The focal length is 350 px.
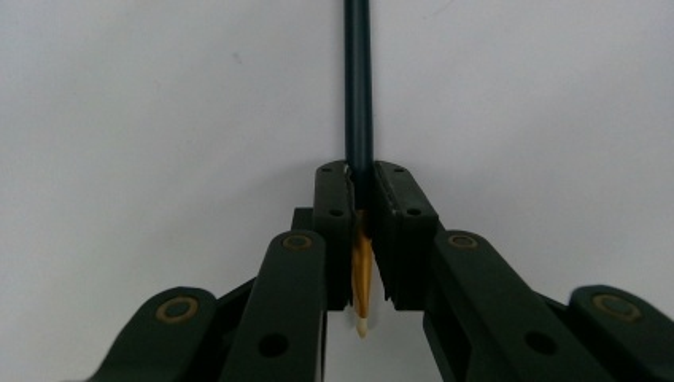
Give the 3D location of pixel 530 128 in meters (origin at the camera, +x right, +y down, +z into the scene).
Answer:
(0.058, -0.019, 0.104)

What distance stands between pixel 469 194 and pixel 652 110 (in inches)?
2.29

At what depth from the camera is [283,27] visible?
10.0 centimetres

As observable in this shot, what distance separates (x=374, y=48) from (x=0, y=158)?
4.80 inches

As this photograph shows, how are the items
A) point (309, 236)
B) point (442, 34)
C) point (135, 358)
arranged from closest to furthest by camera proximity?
point (135, 358), point (309, 236), point (442, 34)

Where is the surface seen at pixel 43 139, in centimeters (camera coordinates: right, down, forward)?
(-9.2, -1.6, 10.7)

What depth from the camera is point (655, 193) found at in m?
0.107

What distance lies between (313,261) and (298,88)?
0.191 ft

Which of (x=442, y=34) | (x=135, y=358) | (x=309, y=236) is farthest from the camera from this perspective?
(x=442, y=34)

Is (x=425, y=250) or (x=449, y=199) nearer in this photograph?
(x=425, y=250)

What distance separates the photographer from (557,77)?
0.330 feet

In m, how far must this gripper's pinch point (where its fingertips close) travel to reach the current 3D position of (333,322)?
0.045

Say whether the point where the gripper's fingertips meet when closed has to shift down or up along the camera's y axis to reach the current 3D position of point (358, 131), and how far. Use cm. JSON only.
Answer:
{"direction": "up", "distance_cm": 1.9}

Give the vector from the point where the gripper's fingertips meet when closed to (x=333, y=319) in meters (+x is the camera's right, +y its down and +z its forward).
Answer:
(-0.011, 0.042, 0.006)

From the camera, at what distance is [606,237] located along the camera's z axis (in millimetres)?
110

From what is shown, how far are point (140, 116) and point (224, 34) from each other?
0.119 ft

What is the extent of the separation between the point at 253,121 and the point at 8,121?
7.7 cm

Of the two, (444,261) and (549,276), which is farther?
(549,276)

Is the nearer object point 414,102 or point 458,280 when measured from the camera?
point 458,280

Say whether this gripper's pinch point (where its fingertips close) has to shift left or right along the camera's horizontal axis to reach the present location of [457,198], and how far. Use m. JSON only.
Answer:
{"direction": "right", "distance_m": 0.028}

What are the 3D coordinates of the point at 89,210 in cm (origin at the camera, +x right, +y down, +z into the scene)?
(-8.1, 0.6, 11.2)

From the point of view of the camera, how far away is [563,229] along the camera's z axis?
0.110 meters

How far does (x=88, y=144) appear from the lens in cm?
10.7

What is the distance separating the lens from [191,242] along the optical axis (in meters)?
0.113

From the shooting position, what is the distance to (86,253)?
0.376ft

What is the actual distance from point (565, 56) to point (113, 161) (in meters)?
0.140

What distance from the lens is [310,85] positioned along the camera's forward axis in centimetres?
10.3
